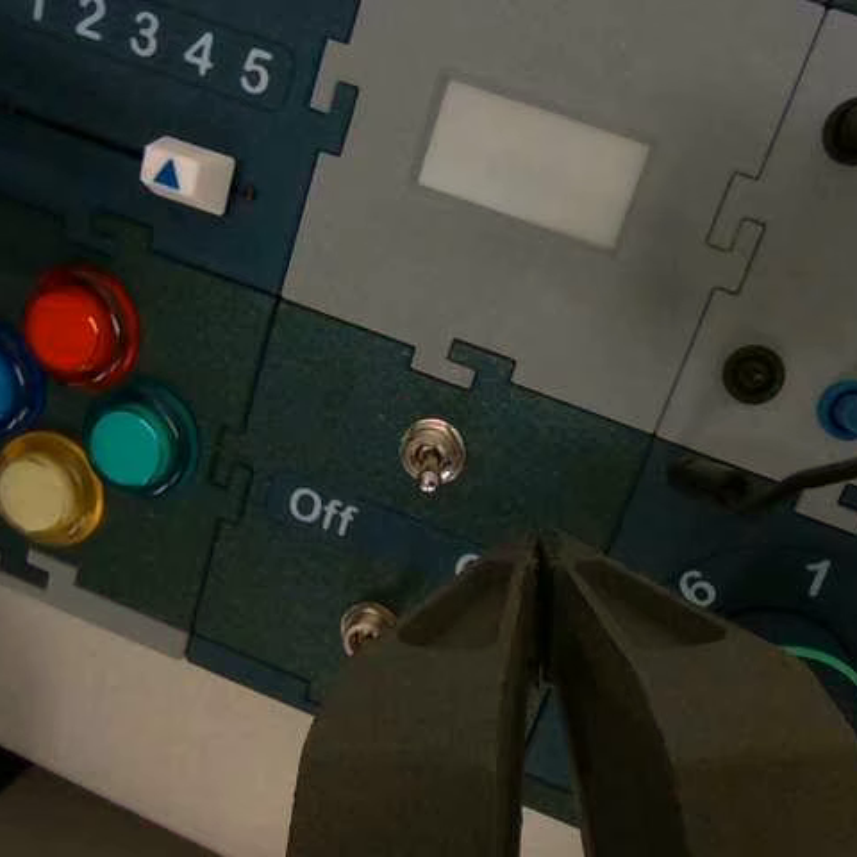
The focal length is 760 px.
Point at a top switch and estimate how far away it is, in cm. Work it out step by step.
Position in the image: (188, 170)
Edges: (178, 201), (196, 146)
Size in the image = sqrt((196 - 178)^2 + (201 - 146)^2) = 58 px
Actual size: about 1.4 cm
Distance from the camera = focal length * actual size / size in the image = 760 * 1.4 / 58 = 18.3 cm
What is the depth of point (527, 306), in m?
0.187
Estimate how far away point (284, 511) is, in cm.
20.8
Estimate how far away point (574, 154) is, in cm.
17.8
